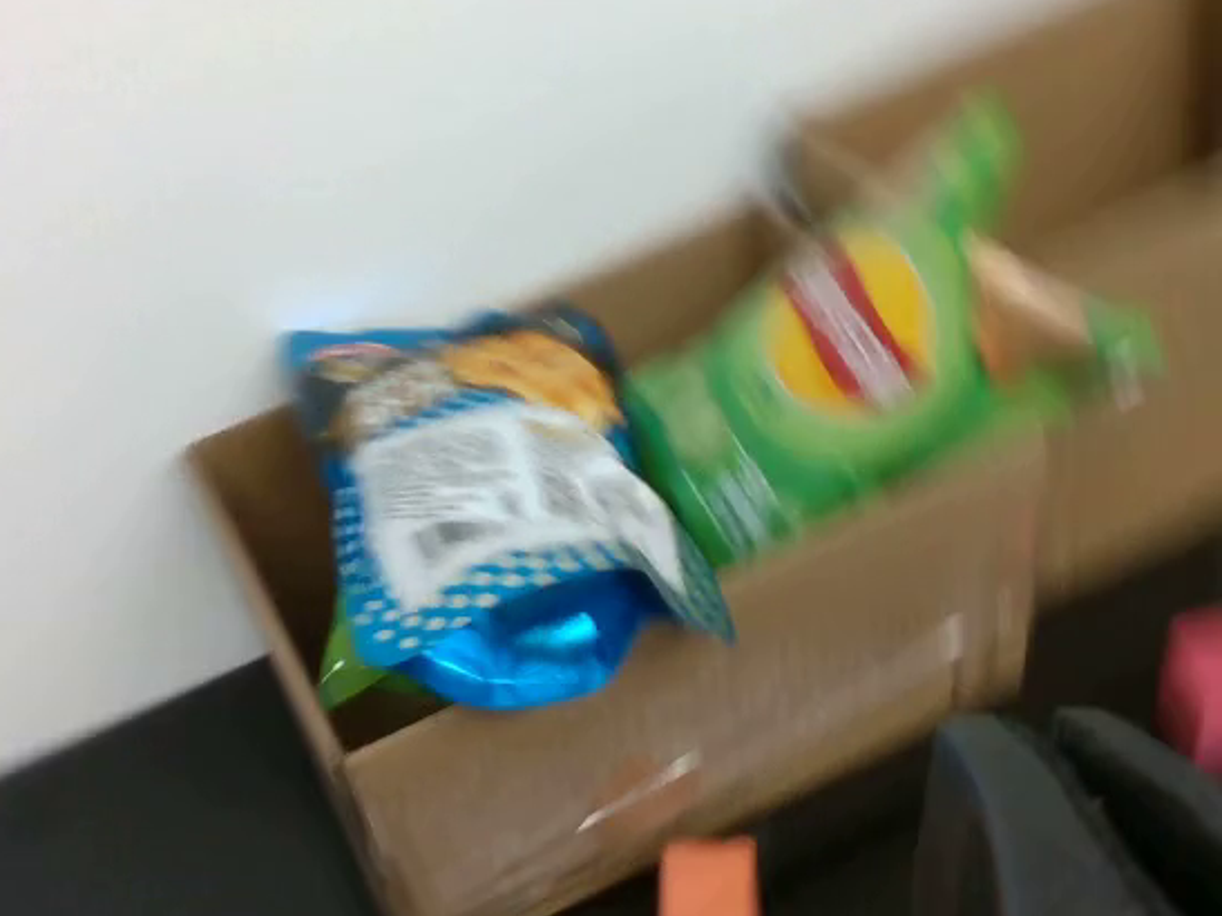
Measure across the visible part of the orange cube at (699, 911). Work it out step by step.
Actual span: about 3.9 cm
Edge pixels: (660, 911), (758, 911)
Apparent span = 758 - 660 = 98 px
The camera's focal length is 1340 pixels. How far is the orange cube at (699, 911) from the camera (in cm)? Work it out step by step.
Distance = focal length * actual span / apparent span = 1340 * 3.9 / 98 = 53.3 cm
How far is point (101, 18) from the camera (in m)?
0.513
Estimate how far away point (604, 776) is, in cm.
53.3
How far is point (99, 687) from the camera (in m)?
0.705
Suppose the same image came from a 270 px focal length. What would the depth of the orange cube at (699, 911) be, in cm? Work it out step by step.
Distance = focal length * actual span / apparent span = 270 * 3.9 / 98 = 10.7 cm
